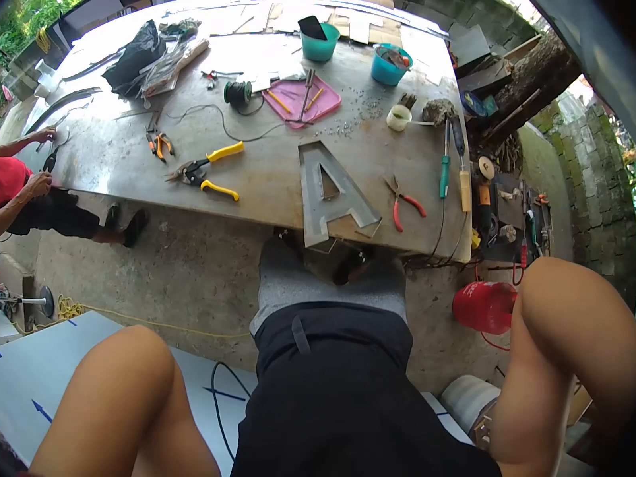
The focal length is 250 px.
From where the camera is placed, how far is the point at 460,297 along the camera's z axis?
51.92 inches

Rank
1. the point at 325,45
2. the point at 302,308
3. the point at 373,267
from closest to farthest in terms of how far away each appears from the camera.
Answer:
the point at 302,308 < the point at 325,45 < the point at 373,267

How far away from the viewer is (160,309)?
1208 mm

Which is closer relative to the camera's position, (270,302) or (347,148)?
(270,302)

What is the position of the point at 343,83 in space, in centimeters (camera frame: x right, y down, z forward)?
(8.9, -49.9, 67.2)

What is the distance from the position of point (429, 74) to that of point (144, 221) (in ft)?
5.556

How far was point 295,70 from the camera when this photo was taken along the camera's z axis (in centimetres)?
64.8

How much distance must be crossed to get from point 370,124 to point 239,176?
0.407 metres

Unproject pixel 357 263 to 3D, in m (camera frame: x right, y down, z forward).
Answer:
(0.208, 0.133, 1.280)

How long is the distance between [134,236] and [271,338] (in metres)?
1.284

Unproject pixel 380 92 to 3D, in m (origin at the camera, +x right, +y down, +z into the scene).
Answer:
(0.213, -0.477, 0.679)

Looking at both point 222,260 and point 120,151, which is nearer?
point 120,151

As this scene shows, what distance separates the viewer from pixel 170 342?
3.965 ft

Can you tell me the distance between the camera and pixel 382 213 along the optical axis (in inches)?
24.60

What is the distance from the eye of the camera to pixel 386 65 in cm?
58.6

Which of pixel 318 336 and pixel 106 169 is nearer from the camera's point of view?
pixel 318 336

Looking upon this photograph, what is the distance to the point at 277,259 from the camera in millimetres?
754

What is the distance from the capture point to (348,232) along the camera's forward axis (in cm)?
60.5

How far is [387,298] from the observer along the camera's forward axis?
2.072ft

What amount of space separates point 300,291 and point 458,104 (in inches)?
33.64

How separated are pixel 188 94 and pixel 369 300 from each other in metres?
0.843

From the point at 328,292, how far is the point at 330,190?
262 mm

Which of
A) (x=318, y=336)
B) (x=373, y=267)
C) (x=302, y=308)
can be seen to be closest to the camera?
(x=318, y=336)
